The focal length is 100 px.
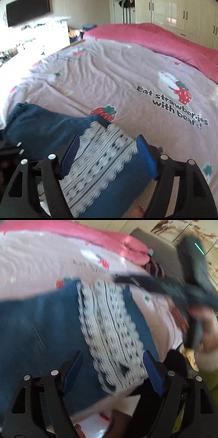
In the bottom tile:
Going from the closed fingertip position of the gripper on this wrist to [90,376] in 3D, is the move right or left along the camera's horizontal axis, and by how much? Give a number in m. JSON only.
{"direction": "left", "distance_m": 0.029}

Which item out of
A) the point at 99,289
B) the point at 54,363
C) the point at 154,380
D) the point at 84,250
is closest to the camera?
the point at 154,380

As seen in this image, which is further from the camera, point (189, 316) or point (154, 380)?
point (189, 316)

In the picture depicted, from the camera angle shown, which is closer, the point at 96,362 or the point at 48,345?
the point at 48,345

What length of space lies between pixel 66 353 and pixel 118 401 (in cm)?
13.1

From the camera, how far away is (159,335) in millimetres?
289

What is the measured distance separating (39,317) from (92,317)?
0.087m

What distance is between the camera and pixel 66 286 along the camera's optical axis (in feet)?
0.582

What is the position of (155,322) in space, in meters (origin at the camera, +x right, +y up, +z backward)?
(0.154, 0.021, -0.313)

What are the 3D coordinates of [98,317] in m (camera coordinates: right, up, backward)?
(-0.018, 0.019, -0.175)

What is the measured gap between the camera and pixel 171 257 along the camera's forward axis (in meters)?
1.048

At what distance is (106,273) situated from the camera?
1.142ft

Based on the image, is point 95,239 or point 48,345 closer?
point 48,345

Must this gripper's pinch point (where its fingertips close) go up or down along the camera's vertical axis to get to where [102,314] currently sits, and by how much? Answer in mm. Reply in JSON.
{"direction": "up", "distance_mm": 58}

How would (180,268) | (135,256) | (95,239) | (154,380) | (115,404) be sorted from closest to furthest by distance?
(154,380) → (115,404) → (95,239) → (135,256) → (180,268)

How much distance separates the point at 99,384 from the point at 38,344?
0.320ft

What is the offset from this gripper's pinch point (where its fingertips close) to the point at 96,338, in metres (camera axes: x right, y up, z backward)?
(-0.024, 0.017, -0.029)

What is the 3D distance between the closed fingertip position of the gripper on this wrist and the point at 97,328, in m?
0.054

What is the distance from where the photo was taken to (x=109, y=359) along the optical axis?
0.153m

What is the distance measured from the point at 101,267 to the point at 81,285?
0.768ft

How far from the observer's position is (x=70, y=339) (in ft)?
0.446

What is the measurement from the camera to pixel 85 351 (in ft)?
0.459

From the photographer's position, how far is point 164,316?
385 mm

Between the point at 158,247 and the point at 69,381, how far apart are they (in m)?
1.936

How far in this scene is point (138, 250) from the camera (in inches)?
34.98

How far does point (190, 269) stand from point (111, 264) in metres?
0.419

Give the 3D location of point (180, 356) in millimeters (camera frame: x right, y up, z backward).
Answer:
(267, -103, -308)
